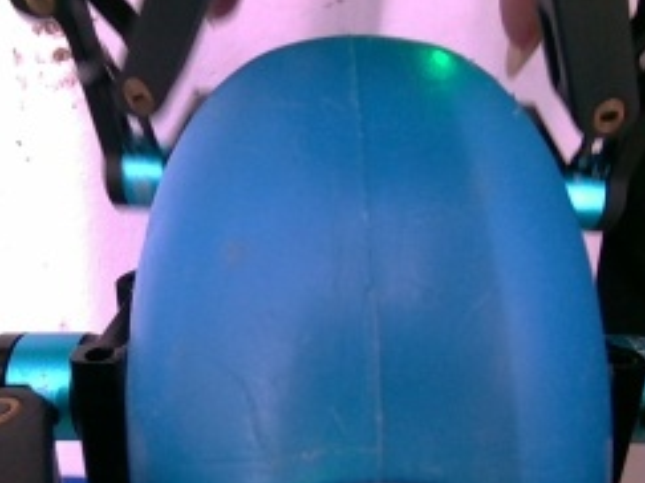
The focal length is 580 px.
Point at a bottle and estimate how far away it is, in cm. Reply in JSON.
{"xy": [367, 306], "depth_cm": 6.5}
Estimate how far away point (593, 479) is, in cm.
6.6
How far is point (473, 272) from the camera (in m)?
0.066
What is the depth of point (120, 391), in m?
0.082
